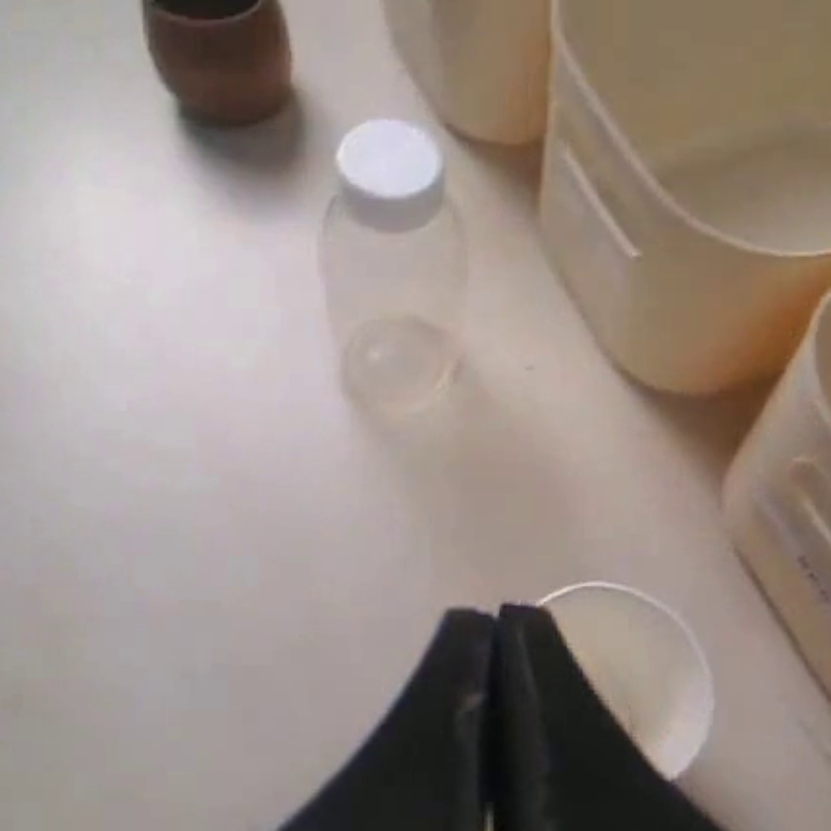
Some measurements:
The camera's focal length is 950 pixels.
Operator: Estimate the bottle at (x=392, y=236)'s real width, not how big it looks in the image. Report lengths in cm.
Robot: 5.9 cm
Operator: Estimate depth: the bottle at (x=392, y=236). Report lengths in cm.
Robot: 34.9 cm
